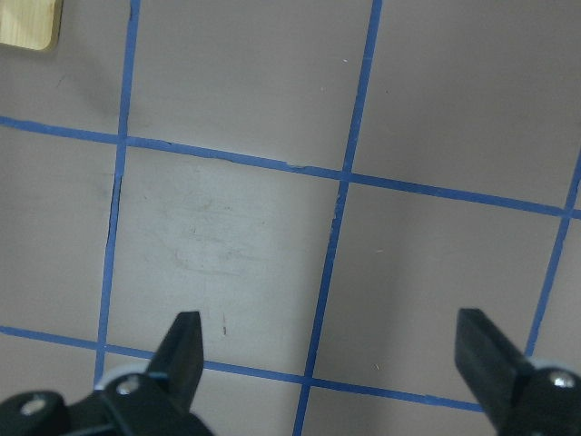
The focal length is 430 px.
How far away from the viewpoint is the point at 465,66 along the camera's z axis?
427 millimetres

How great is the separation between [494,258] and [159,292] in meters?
0.37

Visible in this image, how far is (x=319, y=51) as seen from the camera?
1.405 ft

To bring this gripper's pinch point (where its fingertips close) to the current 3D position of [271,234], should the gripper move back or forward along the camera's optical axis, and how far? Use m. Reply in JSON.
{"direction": "forward", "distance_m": 0.301}

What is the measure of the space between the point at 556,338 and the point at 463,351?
42.0 centimetres

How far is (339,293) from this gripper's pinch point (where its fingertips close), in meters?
0.32

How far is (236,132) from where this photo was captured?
44.3 cm

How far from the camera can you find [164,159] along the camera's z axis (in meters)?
0.45

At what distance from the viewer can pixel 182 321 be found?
0.14 m

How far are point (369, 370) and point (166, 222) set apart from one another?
0.28 m

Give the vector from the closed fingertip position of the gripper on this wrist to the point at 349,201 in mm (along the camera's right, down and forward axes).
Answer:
(43, -55, 293)

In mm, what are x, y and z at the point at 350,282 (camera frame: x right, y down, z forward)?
(58, 72, 467)

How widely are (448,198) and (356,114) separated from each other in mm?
132

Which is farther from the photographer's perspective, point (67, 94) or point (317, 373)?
point (317, 373)

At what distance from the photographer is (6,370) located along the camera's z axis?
1.618 ft

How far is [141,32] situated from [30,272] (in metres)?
0.29

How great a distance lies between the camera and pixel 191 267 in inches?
18.43

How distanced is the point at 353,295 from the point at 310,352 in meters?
0.08

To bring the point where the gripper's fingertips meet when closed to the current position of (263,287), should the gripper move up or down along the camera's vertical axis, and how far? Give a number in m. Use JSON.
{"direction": "down", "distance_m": 0.040}

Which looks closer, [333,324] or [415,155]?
[415,155]

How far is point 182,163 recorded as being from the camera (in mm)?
449

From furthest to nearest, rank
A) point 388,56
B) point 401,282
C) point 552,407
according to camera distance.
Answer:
point 401,282 → point 388,56 → point 552,407

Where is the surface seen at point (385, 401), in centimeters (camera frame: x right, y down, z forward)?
(10.1, 21.3, 49.0)

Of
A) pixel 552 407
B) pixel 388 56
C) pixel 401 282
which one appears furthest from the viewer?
pixel 401 282

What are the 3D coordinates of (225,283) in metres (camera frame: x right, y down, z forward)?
(-0.080, 0.075, 0.471)

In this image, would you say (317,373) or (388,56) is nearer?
(388,56)

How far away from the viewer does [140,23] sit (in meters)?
0.43
